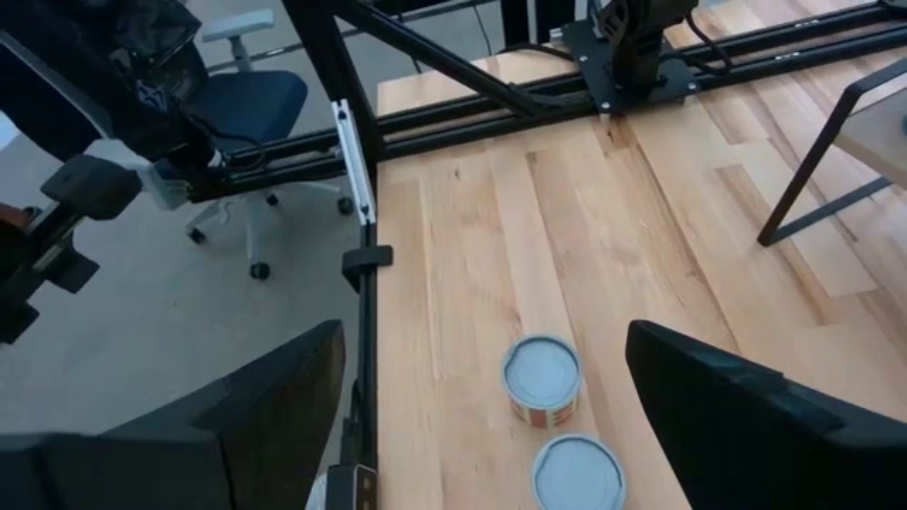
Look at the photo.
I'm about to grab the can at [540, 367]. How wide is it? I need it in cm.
6.1
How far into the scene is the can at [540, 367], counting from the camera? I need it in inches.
14.9
